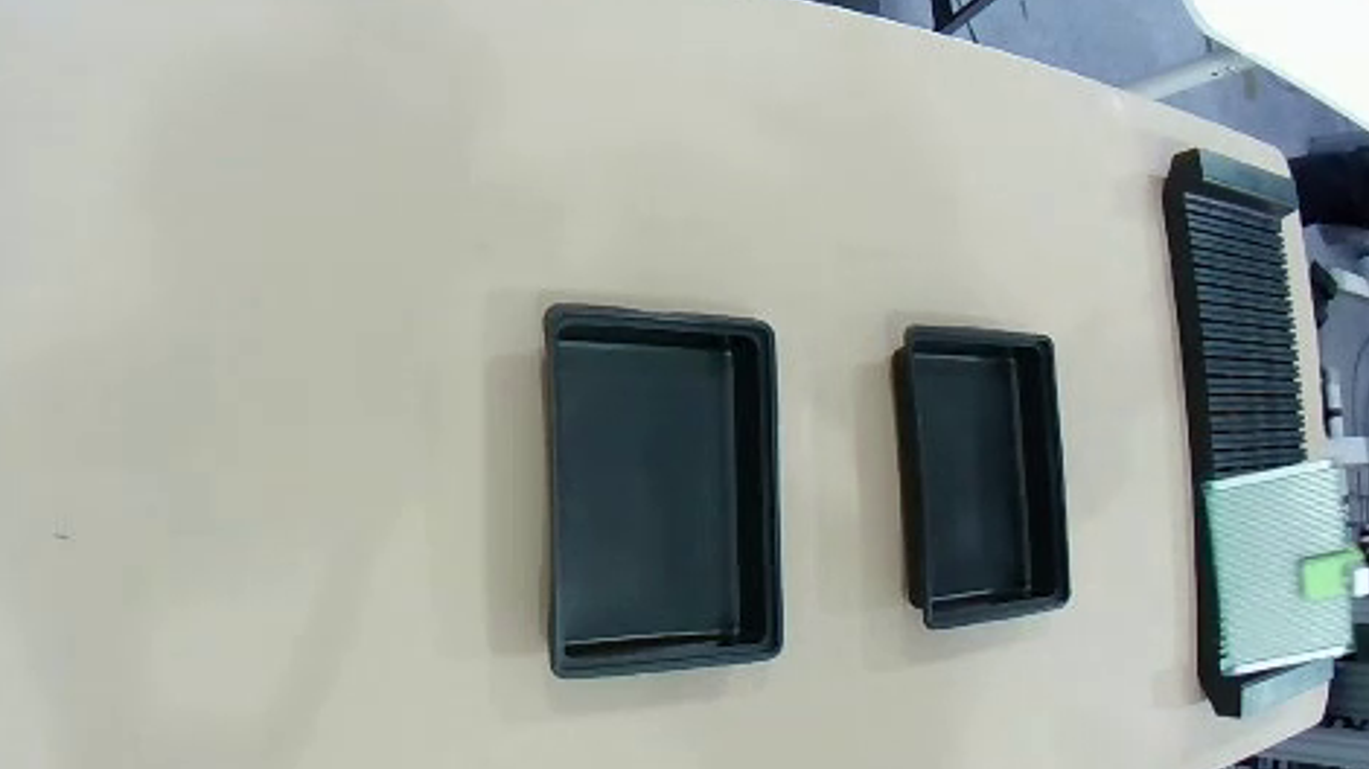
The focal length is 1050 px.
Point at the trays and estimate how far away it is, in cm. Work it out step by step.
Location: (665, 490)
Endpoints: (659, 314), (666, 672)
Size in the image = sqrt((666 - 659)**2 + (672 - 314)**2) = 358 px
Real size ~ 19.0 cm
Distance = focal length * real size / size in the image = 1050 * 19.0 / 358 = 55.7 cm
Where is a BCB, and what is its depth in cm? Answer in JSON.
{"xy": [1277, 566], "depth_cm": 51.2}
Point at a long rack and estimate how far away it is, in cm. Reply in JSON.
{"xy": [1233, 371], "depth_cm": 80.0}
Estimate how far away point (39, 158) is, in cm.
43.4
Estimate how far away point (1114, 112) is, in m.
0.77
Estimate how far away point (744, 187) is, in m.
0.61
